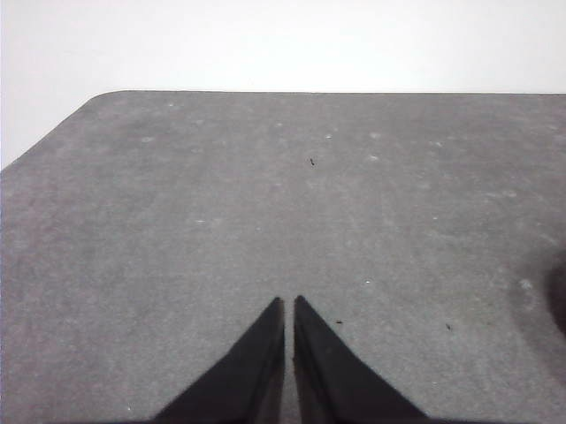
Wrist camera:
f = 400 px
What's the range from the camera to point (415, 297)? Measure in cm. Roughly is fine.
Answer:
29cm
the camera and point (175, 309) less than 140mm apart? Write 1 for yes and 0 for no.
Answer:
0
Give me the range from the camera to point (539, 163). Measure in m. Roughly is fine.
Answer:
0.48m
